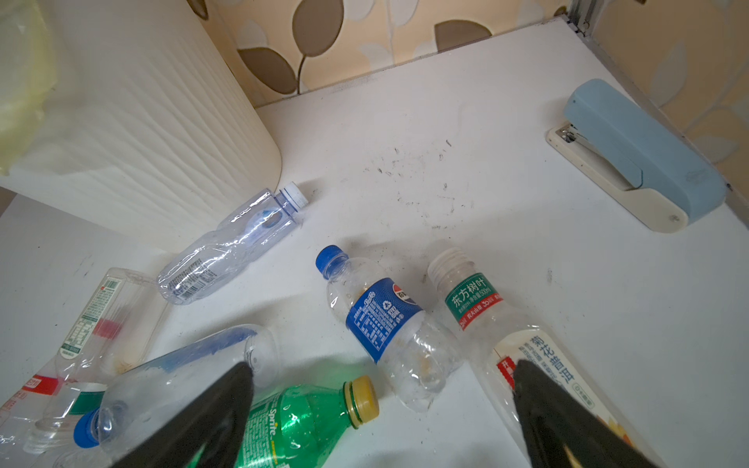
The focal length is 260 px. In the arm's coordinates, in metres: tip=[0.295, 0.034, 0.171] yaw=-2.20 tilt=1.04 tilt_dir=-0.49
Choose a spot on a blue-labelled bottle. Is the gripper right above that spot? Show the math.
Blue-labelled bottle: at (385, 316)
Going straight down, the gripper lands at: (417, 392)
Offset right in the picture ~ -0.022 m
Offset up in the picture ~ 0.049 m
Picture right, in the arm's axes = (cos(yaw), sin(yaw)) = (cos(-2.20), sin(-2.20)) = (-0.589, -0.808)
Picture up, in the arm's axes = (-sin(yaw), cos(yaw)) = (0.808, -0.589)
Move = offset right * picture right + offset up * picture up = -0.022 * (-0.589, -0.808) + 0.049 * (0.808, -0.589) = (0.053, -0.011) m
New position = tip + move = (0.295, 0.034) + (0.053, -0.011) = (0.348, 0.023) m
Distance to move = sqrt(0.053**2 + (-0.011)**2) = 0.054 m
Lined up (within 0.02 m)? 0.054 >= 0.02, so no
